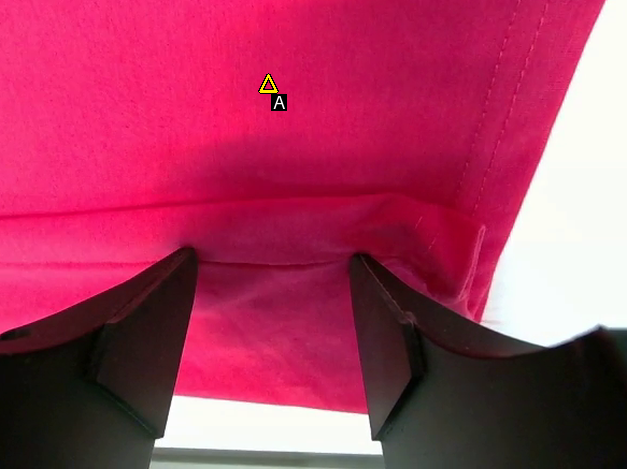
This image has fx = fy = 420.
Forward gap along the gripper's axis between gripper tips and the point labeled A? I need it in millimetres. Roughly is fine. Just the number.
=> 22
